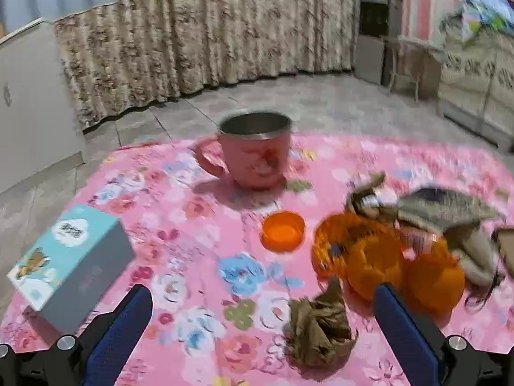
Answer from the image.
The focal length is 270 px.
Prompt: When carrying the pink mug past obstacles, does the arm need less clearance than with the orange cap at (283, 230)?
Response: no

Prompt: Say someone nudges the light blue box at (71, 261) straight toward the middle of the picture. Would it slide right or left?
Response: right

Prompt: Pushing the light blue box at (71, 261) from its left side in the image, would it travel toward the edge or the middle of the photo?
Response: the middle

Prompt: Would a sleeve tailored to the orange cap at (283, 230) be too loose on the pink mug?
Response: no

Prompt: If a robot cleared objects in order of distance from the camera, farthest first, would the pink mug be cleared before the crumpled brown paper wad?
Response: yes

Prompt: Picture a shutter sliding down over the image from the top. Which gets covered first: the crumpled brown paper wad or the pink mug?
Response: the pink mug

